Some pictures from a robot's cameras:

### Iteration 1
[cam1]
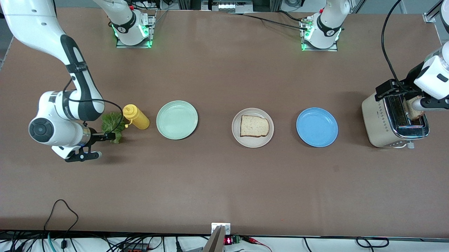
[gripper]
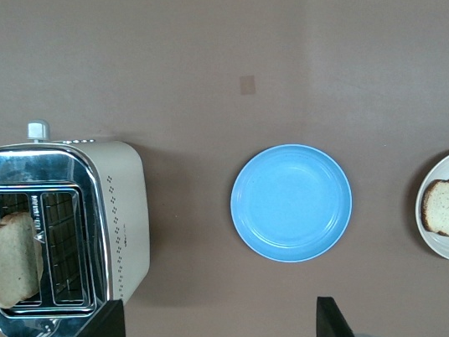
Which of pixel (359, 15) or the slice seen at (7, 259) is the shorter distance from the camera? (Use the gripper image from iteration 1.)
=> slice seen at (7, 259)
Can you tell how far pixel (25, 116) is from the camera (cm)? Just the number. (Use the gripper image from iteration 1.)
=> 55.7

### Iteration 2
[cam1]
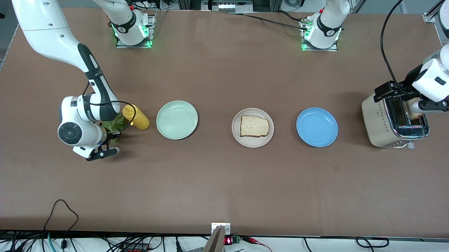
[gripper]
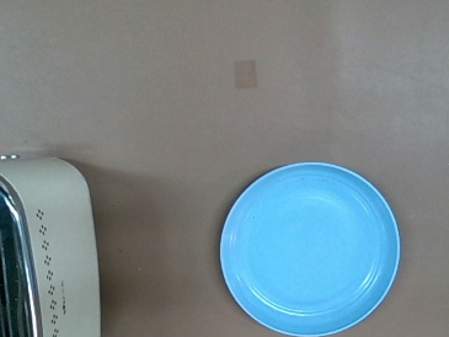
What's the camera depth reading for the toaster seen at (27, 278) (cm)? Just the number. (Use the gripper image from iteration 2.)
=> 37.0

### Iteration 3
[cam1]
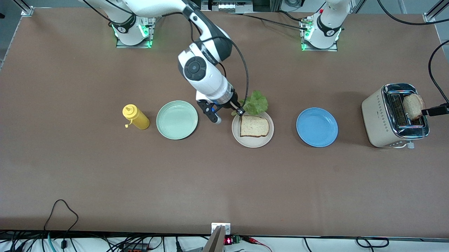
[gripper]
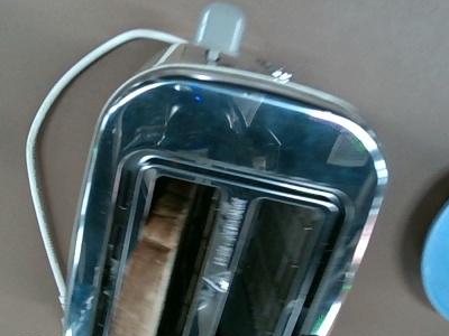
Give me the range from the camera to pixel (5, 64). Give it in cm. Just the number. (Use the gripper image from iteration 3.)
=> 36.0
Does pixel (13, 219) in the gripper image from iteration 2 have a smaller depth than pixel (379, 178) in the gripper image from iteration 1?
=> yes
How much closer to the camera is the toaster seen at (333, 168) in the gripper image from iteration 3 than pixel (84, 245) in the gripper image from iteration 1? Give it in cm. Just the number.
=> 17.1
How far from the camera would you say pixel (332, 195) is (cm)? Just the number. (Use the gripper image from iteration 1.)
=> 52.8
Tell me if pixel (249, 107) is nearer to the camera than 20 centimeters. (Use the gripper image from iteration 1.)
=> no
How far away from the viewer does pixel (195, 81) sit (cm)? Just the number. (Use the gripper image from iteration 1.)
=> 53.3
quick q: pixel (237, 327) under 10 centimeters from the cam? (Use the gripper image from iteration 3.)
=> no
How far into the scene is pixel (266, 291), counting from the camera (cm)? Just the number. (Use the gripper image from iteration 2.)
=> 53.5
